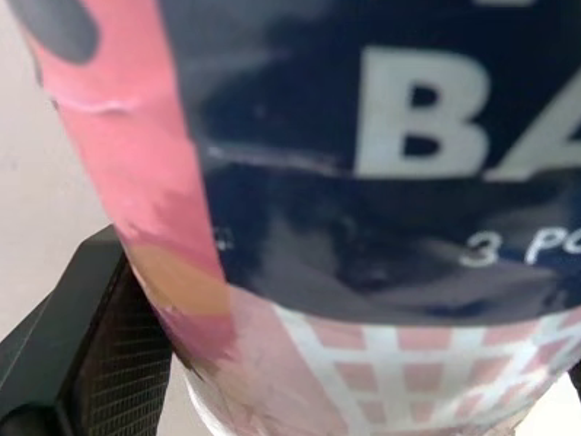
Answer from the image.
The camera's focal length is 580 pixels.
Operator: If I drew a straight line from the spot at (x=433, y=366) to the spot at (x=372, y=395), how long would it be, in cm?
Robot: 0.8 centimeters
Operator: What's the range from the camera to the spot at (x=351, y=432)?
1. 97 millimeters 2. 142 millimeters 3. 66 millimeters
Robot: 3
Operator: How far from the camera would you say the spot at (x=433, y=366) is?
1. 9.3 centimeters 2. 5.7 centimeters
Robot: 2
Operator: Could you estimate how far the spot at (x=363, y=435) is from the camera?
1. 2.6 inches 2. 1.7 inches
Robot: 1
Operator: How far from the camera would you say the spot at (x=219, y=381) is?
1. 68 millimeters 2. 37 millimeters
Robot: 1
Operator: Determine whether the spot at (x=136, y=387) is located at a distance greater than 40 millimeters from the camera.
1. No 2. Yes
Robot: 2
